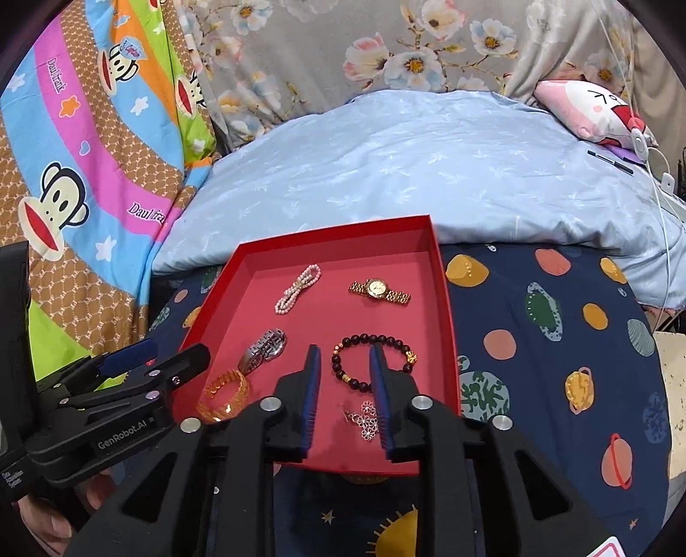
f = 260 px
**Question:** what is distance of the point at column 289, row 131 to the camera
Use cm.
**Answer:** About 80.6 cm

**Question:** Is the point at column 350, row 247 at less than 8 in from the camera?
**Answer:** No

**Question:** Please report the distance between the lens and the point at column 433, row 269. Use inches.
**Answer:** About 10.2 in

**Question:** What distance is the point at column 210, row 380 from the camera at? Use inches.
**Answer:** About 9.5 in

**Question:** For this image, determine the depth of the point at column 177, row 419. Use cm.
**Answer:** About 19.3 cm

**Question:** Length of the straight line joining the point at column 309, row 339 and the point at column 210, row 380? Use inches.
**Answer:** About 4.6 in

